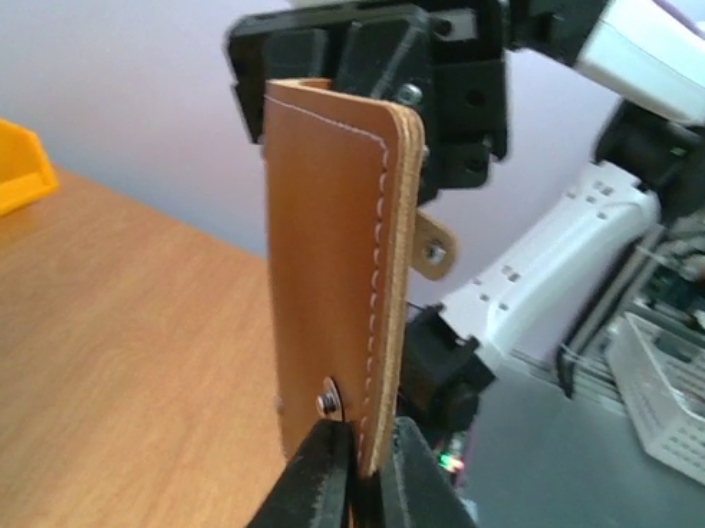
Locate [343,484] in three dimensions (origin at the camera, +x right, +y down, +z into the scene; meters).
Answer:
(-0.001, 0.028, 0.072)

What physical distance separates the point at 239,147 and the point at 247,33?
571 millimetres

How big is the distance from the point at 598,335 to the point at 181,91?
664 mm

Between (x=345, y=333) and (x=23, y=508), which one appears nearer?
(x=345, y=333)

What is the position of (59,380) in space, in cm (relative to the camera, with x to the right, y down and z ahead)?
(-23.7, 9.5, 45.8)

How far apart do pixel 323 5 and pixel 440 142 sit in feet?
0.207

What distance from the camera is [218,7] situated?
70.3 centimetres

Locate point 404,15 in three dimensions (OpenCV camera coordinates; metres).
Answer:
(0.016, -0.076, 0.169)

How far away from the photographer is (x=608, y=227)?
0.442m

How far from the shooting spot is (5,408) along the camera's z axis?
416 mm

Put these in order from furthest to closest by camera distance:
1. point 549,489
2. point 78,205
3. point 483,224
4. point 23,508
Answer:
1. point 483,224
2. point 78,205
3. point 549,489
4. point 23,508

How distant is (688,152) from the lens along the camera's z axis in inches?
16.71

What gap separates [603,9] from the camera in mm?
279

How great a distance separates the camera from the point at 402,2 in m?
0.185

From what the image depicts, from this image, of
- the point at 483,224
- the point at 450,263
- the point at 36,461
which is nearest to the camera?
the point at 450,263

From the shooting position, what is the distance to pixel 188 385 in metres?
0.513

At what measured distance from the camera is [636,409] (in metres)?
0.783

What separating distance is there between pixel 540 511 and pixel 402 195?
0.585m

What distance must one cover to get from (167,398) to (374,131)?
1.534 ft

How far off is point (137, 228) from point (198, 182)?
11.2cm

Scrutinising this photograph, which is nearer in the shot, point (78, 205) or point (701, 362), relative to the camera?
point (78, 205)

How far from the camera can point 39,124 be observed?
30.09 inches
